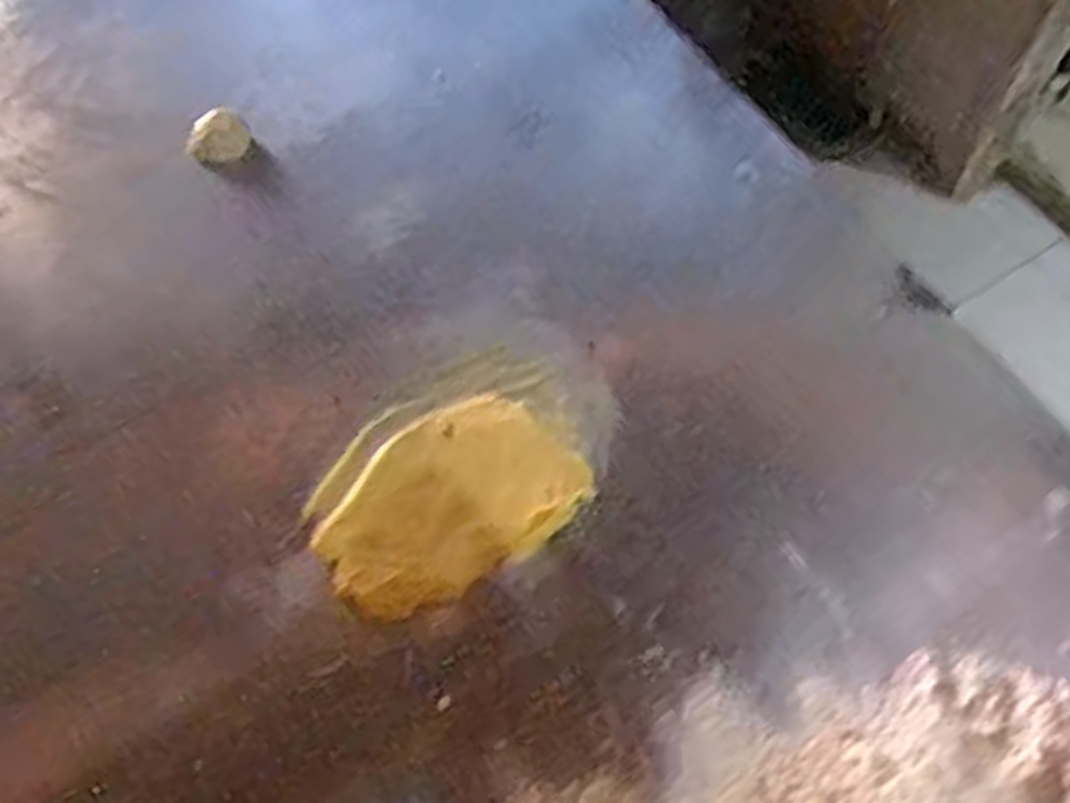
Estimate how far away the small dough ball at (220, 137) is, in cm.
72.6
